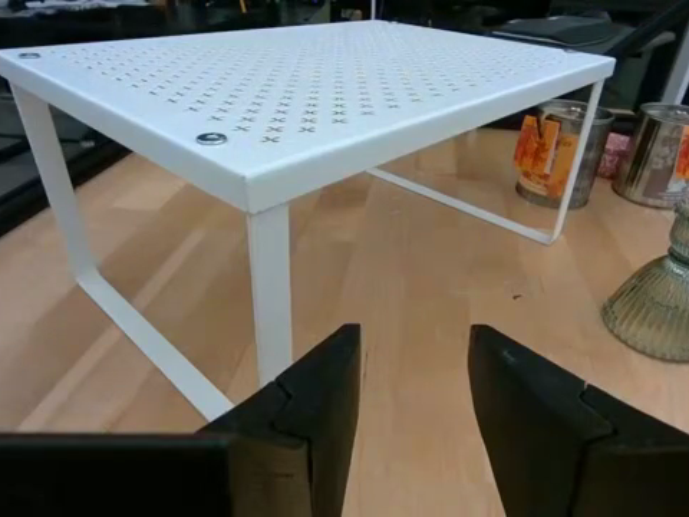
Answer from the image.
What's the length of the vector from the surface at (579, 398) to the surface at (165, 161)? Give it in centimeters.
roughly 14.1 centimeters

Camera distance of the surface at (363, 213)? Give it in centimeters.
The camera is 45.0 centimeters from the surface at (363, 213).

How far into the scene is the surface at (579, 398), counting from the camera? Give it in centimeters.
It's about 6.7 centimeters away.

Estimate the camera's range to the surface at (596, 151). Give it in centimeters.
44.3 centimeters, roughly.

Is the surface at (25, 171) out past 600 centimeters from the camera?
No.

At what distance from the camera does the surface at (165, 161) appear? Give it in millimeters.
The depth is 158 millimeters.

